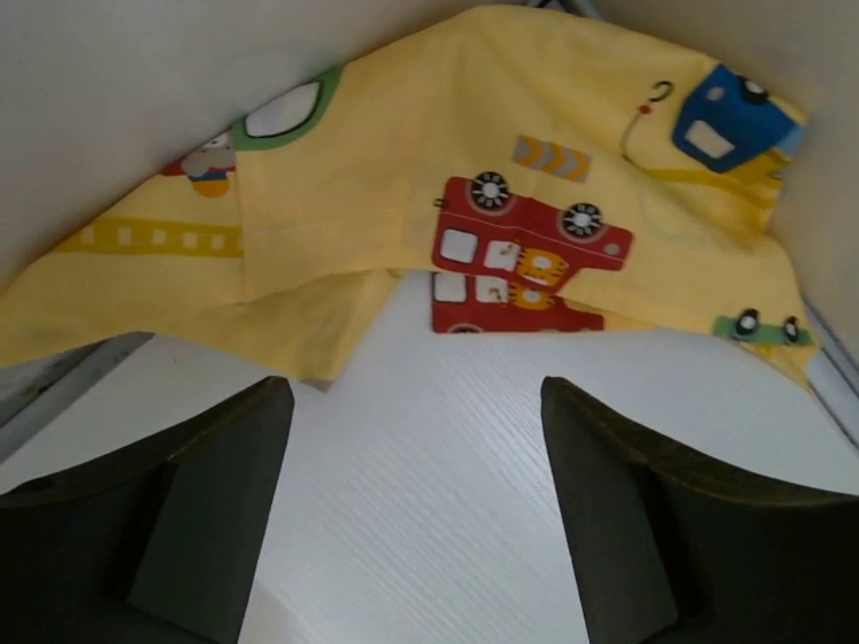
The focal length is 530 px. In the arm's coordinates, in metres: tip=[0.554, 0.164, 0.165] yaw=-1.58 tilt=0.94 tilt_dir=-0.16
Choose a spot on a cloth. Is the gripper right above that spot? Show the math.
Cloth: at (585, 161)
Going straight down, the gripper lands at: (372, 367)
Gap right in the picture ~ 0.104 m
Gap up in the picture ~ 0.103 m
Picture right, in the arm's axes = (cos(yaw), sin(yaw)) = (cos(-1.58), sin(-1.58)) = (-0.009, -1.000)
Picture up, in the arm's axes = (-sin(yaw), cos(yaw)) = (1.000, -0.009)
Move = gap right * picture right + gap up * picture up = 0.104 * (-0.009, -1.000) + 0.103 * (1.000, -0.009) = (0.102, -0.105) m
Goal = tip + move = (0.554, 0.164) + (0.102, -0.105) = (0.656, 0.059) m
Length of the move = sqrt(0.102**2 + (-0.105)**2) = 0.146 m
Lined up (within 0.02 m)? 0.146 >= 0.02, so no
